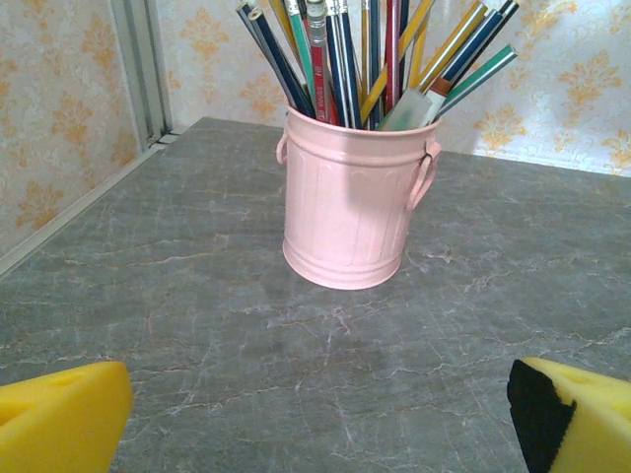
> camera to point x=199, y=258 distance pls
285 mm
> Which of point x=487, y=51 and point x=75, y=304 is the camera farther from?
Point x=487, y=51
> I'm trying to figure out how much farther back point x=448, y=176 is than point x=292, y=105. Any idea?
191 mm
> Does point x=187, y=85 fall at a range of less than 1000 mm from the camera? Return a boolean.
True
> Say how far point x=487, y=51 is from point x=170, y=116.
391 mm
